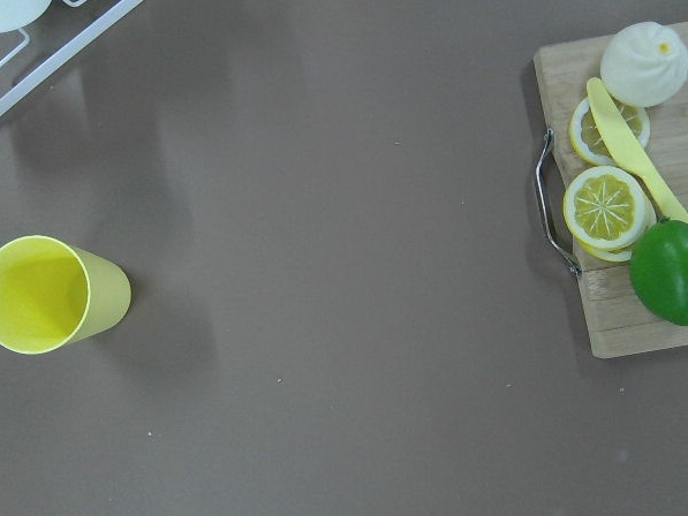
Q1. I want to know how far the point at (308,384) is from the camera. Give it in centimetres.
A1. 41.4cm.

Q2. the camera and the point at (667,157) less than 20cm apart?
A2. No.

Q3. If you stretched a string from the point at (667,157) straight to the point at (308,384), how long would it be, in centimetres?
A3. 32.0cm.

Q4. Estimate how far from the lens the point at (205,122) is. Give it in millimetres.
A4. 436mm.

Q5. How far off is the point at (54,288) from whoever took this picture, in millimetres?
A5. 412mm.

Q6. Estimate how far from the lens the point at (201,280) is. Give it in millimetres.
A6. 426mm.

